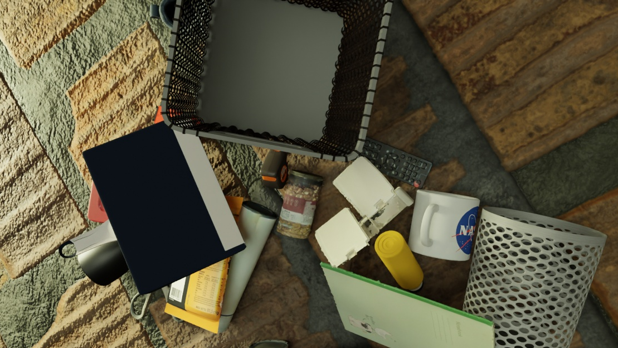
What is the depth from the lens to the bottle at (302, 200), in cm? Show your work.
Opposite edges: (305, 172), (288, 236)
True size across the view ≈ 11.0 cm
Size in pixels = √((305 − 288)² + (236 − 172)²) = 66 px
Focal length ≈ 510 px
Depth = focal length × true size ÷ size in pixels = 510 × 11.0 ÷ 66 = 85.0 cm
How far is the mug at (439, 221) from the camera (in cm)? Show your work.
Opposite edges: (449, 193), (437, 258)
True size across the view ≈ 9.8 cm
Size in pixels = √((449 − 437)² + (258 − 193)²) = 66 px
Depth = focal length × true size ÷ size in pixels = 510 × 9.8 ÷ 66 = 75.7 cm
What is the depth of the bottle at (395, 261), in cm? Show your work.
Opposite edges: (382, 233), (418, 289)
True size across the view ≈ 10.1 cm
Size in pixels = √((418 − 382)² + (289 − 233)²) = 67 px
Depth = focal length × true size ÷ size in pixels = 510 × 10.1 ÷ 67 = 76.9 cm
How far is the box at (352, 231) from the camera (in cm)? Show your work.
Opposite edges: (325, 258), (402, 188)
True size across the view ≈ 15.2 cm
Size in pixels = √((402 − 325)² + (258 − 188)²) = 104 px
Depth = focal length × true size ÷ size in pixels = 510 × 15.2 ÷ 104 = 74.5 cm
